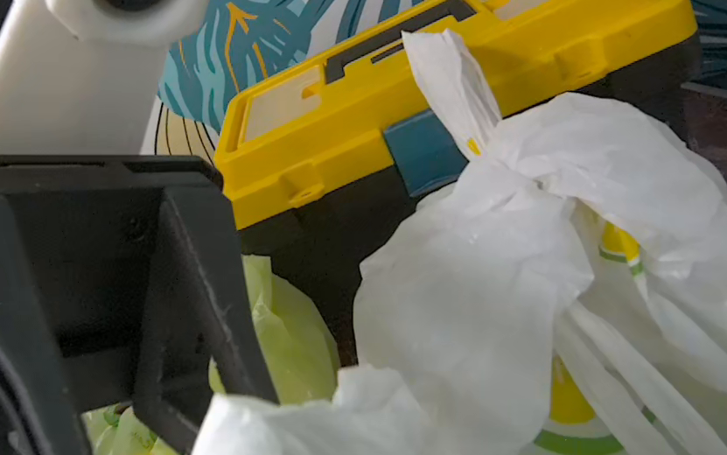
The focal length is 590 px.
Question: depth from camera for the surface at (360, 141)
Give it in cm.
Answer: 43.4 cm

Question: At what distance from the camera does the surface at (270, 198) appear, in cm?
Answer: 44.7 cm

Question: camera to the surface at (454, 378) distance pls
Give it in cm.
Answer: 26.3 cm

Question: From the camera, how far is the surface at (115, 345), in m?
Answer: 0.168 m

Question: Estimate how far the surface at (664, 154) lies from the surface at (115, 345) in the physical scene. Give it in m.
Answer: 0.230 m

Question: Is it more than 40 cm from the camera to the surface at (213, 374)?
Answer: No

